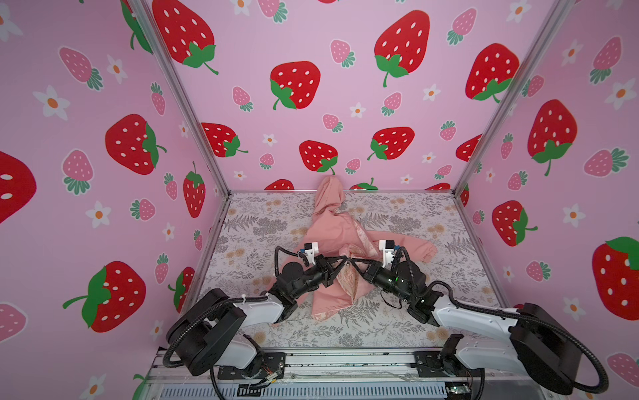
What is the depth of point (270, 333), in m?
0.822
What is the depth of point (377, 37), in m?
0.776
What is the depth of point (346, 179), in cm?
121.8
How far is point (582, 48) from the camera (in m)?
0.657
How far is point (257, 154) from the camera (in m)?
1.111
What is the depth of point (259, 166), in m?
1.161
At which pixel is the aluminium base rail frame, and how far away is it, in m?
(343, 374), 0.745 m
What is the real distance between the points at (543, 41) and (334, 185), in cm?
82.5
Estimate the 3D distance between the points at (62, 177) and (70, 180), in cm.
1.3
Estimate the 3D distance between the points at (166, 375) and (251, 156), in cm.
85.9
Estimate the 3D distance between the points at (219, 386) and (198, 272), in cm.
45.4
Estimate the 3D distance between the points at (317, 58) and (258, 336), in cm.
96.0
